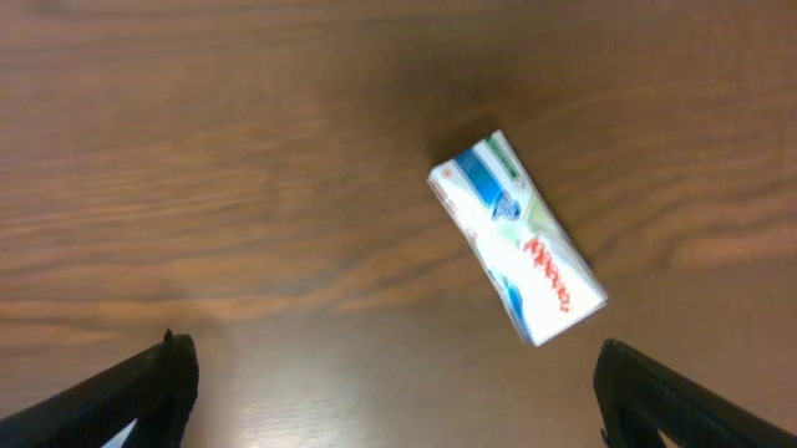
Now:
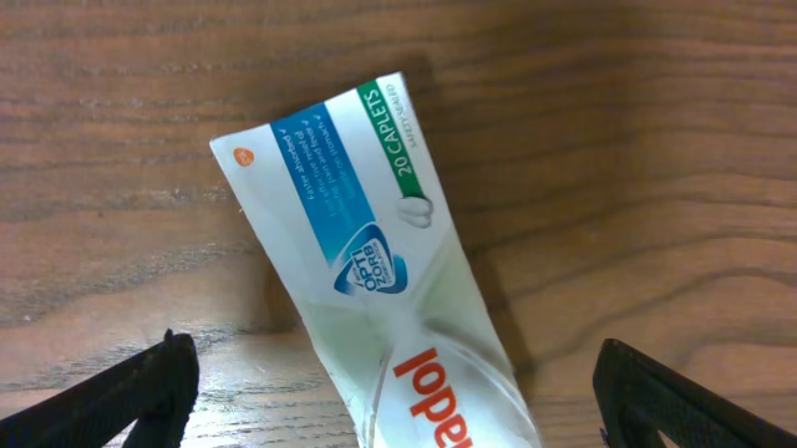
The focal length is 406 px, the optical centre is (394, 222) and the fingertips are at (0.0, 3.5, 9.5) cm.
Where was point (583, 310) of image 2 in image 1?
[609, 229]
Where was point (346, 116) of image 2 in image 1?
[482, 151]
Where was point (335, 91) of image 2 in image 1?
[474, 140]
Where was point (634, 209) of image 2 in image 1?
[623, 175]
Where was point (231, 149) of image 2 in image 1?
[440, 171]
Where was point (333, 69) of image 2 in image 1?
[456, 123]
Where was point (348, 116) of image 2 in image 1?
[483, 151]
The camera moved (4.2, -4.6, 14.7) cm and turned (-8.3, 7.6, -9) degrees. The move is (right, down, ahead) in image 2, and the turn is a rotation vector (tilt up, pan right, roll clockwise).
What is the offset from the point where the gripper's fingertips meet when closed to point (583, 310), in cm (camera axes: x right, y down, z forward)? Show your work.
Same point in image 1: (609, 229)
Lens distortion: small
Without the rotation = (609, 229) rotated by (8.3, -7.6, 9) degrees = (546, 199)
Disparity in y = 199 − 310 = -111 px
Pixels from centre = 199 − 222 = -23 px
Depth = (focal length × move down − pixels from centre × move ahead) / disparity = (406 × (-4.6) − (-23) × 14.7) / (-111) = (-1867.6 − (-338.1)) / (-111) = -1529.5 / (-111) = 13.8 cm
Right of the camera = (x − centre x) × depth / focal length = (583 − 394) × 13.8 / 406 = 6.4 cm
Down from the camera = (y − centre y) × depth / focal length = (310 − 222) × 13.8 / 406 = 3.0 cm
From the fingertips = (right, down, depth) − fingertips = (6.4, 3.0, 13.8) − (0.0, 3.5, 9.5) = (6.4, -0.5, 4.3) cm
Would closing now pinch that exact spot? no
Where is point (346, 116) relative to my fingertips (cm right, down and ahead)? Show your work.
Same point in image 1: (482, 151)
Lens distortion: small
Without the rotation = (482, 151) rotated by (8.3, -7.6, 9) degrees = (444, 102)
Disparity in x = 444 − 346 = 98 px
Pixels from centre = 444 − 394 = 50 px
Depth = (focal length × move right − pixels from centre × move ahead) / disparity = (406 × 4.2 − 50 × 14.7) / 98 = (1705.2 − 735) / 98 = 970.2 / 98 = 9.9 cm
Right of the camera = (x − centre x) × depth / focal length = (346 − 394) × 9.9 / 406 = -1.2 cm
Down from the camera = (y − centre y) × depth / focal length = (116 − 222) × 9.9 / 406 = -2.6 cm
From the fingertips = (right, down, depth) − fingertips = (-1.2, -2.6, 9.9) − (0.0, 3.5, 9.5) = (-1.2, -6.1, 0.4) cm
Would closing now pinch that exact spot? no
